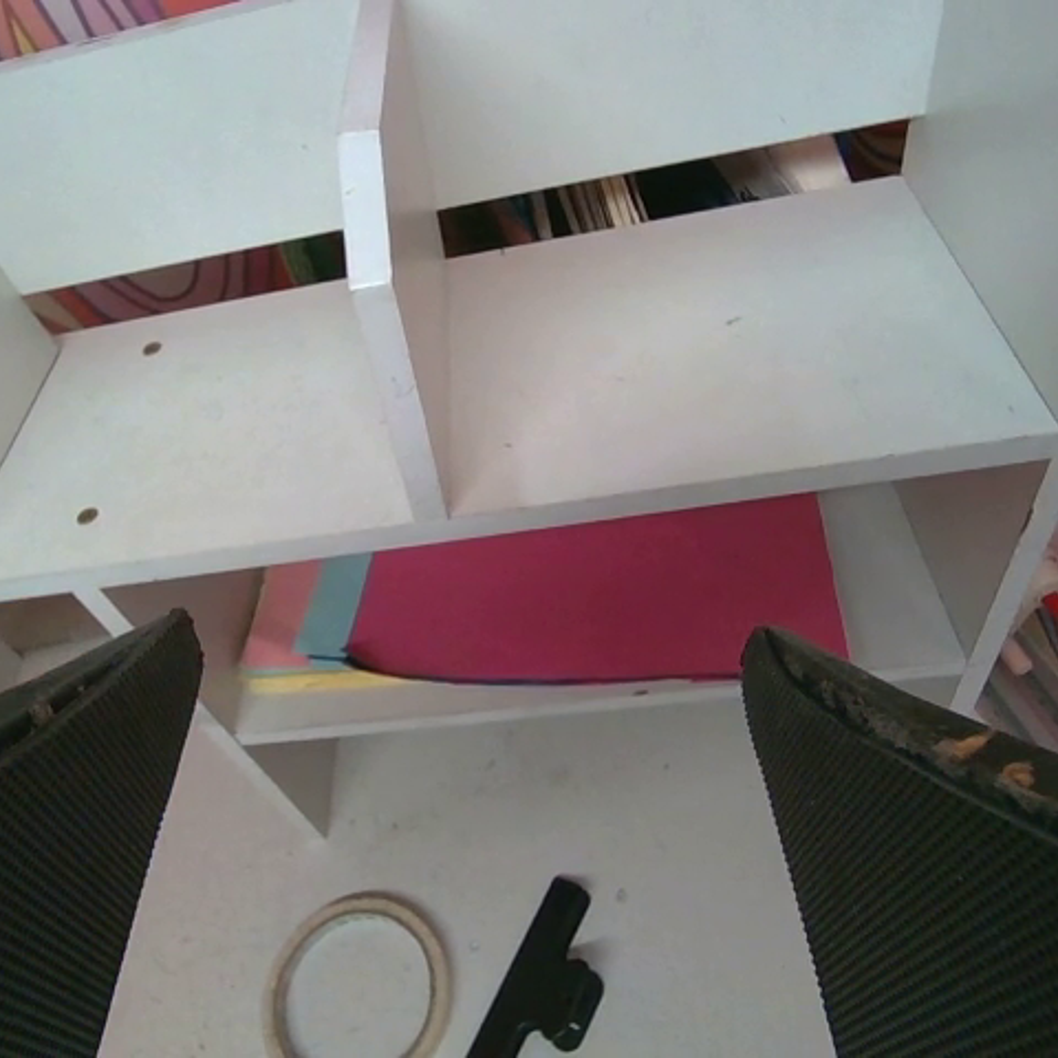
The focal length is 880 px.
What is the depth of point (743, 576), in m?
0.377
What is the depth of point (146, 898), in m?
0.482
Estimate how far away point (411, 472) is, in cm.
26.0
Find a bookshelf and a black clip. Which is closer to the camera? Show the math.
Bookshelf: at (900, 347), depth ≈ 28.3 cm
Black clip: at (552, 992), depth ≈ 40.0 cm
Compare the depths: 28.3 < 40.0
Closer: bookshelf
